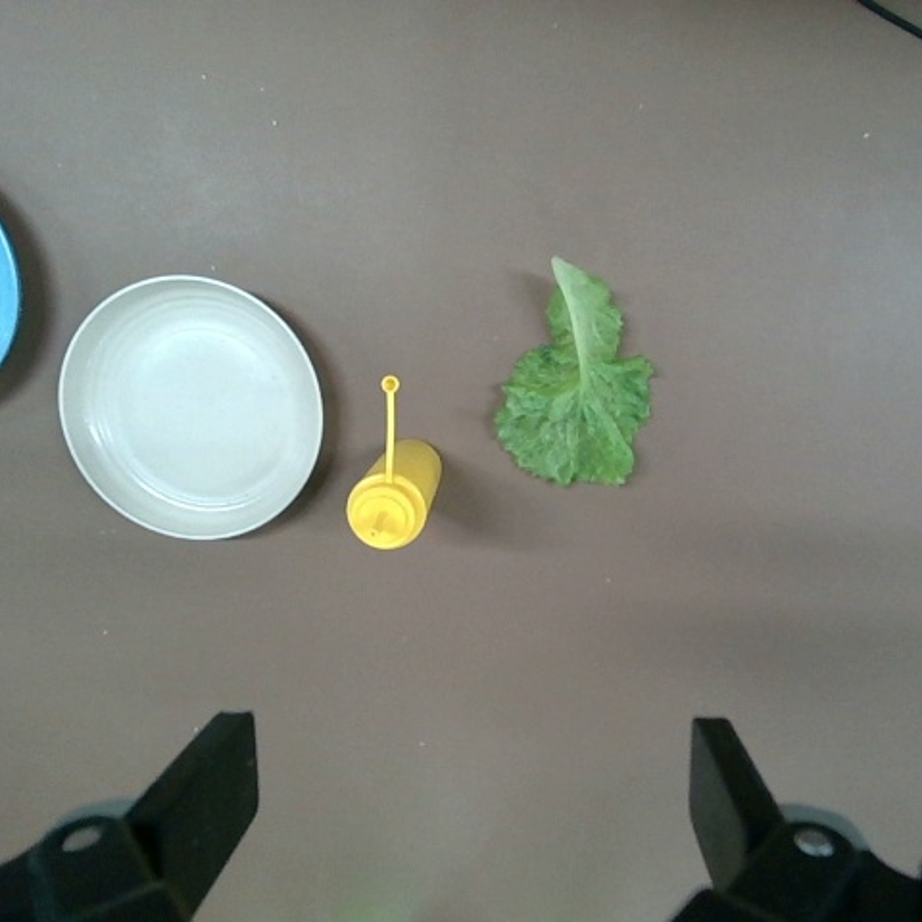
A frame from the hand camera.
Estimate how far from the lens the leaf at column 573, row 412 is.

around 55.8 centimeters

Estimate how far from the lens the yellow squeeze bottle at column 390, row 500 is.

around 43.7 centimeters

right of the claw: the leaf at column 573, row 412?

yes

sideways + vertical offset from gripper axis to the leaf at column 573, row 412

right: 4.8 centimeters, up: 5.3 centimeters

